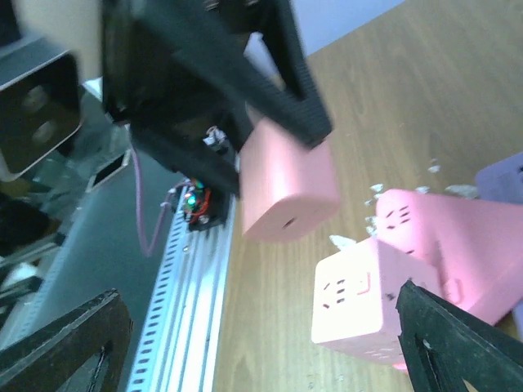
[request] The pink power block at <358, 282> stays put; if you carried the purple power strip there, would you move it right or left across the image?
[reply] left
[request] is the pink power block at <358, 282> down or up from the purple power strip in the frame
[reply] down
